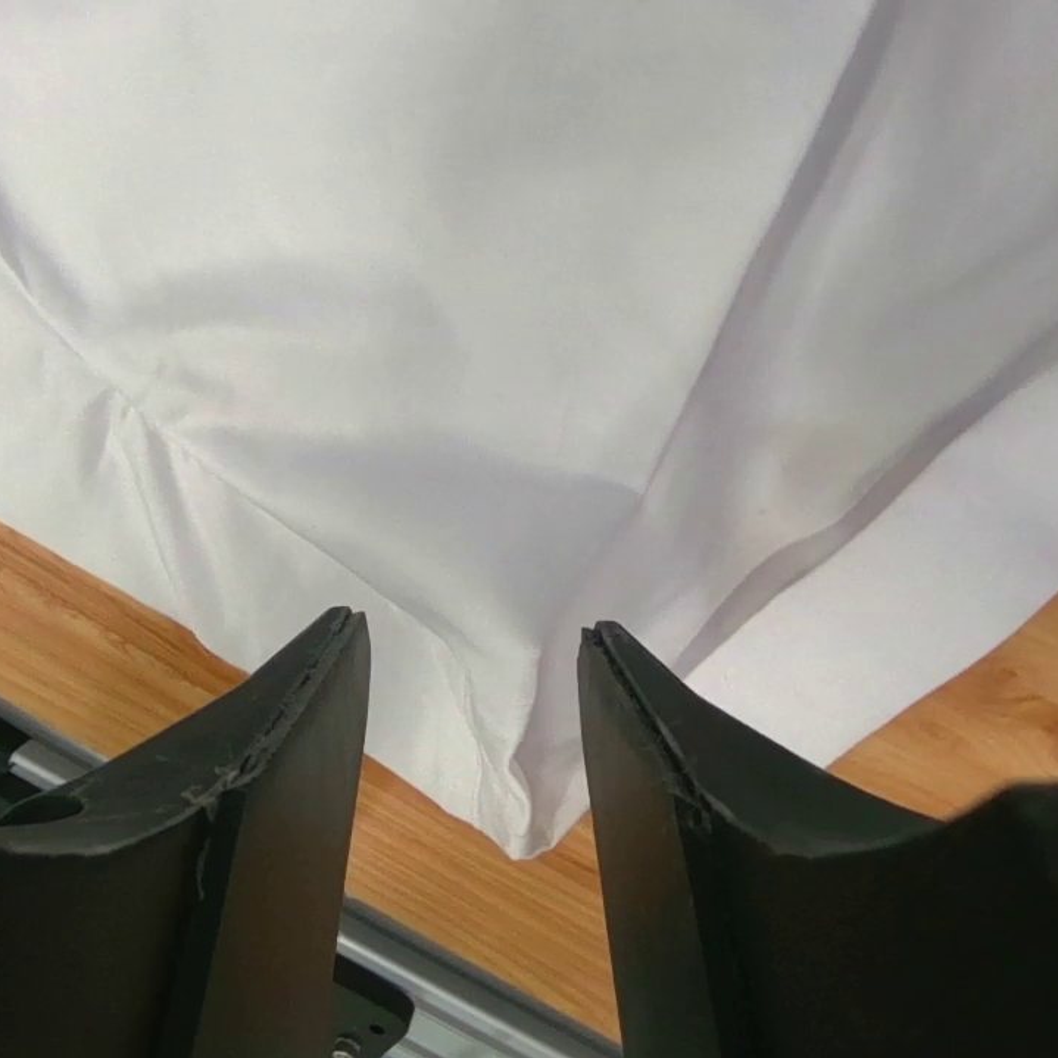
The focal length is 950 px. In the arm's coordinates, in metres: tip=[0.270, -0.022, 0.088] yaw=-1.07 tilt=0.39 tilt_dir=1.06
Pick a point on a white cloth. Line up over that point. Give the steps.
White cloth: pixel (468, 314)
Spot straight below the gripper: (546, 422)
Gap right in the image: about -0.018 m
Gap up in the image: about 0.023 m
Image right, in the arm's axes = (cos(yaw), sin(yaw)) = (cos(-1.07), sin(-1.07)) = (0.480, -0.877)
Image up, in the arm's axes = (-sin(yaw), cos(yaw)) = (0.877, 0.480)
Move = gap right * image right + gap up * image up = -0.018 * (0.480, -0.877) + 0.023 * (0.877, 0.480) = (0.012, 0.027) m
Goal = tip + move = (0.270, -0.022) + (0.012, 0.027) = (0.282, 0.005) m
Distance to move = sqrt(0.012^2 + 0.027^2) = 0.030 m
Already lined up (within 0.02 m)? 0.030 >= 0.02, so no
